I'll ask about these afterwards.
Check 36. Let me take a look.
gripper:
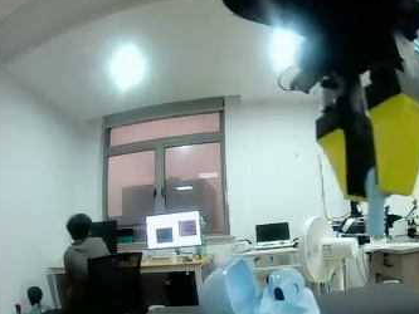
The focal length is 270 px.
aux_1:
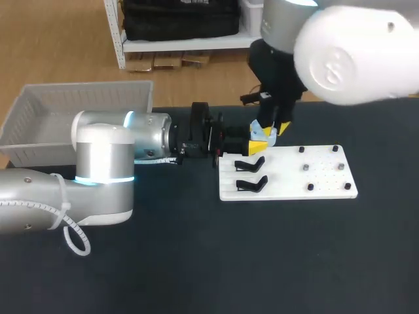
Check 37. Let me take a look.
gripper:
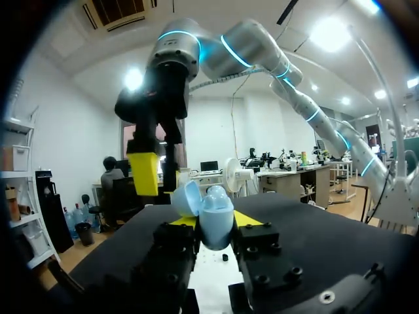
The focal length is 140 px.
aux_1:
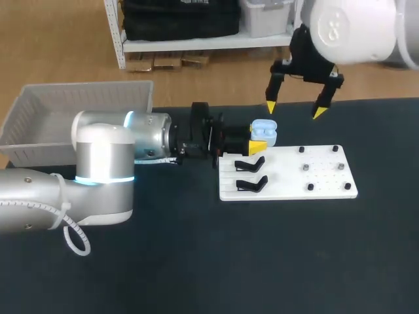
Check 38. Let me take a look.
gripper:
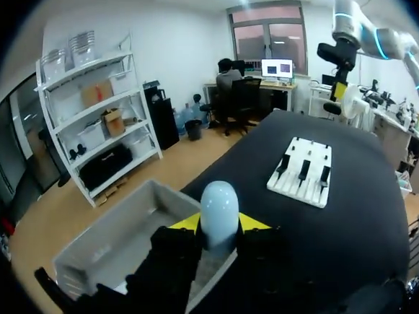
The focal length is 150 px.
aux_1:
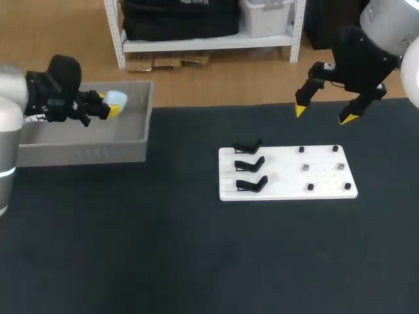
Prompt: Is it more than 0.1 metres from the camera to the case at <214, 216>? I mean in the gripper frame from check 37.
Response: Nope.

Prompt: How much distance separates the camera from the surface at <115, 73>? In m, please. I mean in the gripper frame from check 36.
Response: 2.51 metres.

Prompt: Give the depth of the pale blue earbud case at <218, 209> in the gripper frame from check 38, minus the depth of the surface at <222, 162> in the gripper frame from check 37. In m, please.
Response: -2.72 metres.

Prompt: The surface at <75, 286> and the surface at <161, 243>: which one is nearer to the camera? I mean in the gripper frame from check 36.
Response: The surface at <75, 286>.

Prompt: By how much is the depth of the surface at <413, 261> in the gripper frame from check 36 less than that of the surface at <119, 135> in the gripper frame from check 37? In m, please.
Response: 1.78 metres.

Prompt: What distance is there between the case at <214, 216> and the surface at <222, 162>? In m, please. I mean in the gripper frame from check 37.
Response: 2.73 metres.

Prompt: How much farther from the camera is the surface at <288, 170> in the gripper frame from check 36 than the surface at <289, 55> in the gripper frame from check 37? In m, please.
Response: 1.28 metres.

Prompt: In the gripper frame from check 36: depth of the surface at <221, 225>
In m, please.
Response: 2.84 metres.

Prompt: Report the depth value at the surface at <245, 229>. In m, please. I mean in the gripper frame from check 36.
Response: 2.67 metres.

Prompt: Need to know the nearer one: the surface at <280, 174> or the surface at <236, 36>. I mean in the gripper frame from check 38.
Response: The surface at <280, 174>.

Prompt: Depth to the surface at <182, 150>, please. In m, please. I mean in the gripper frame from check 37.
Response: 2.76 metres.

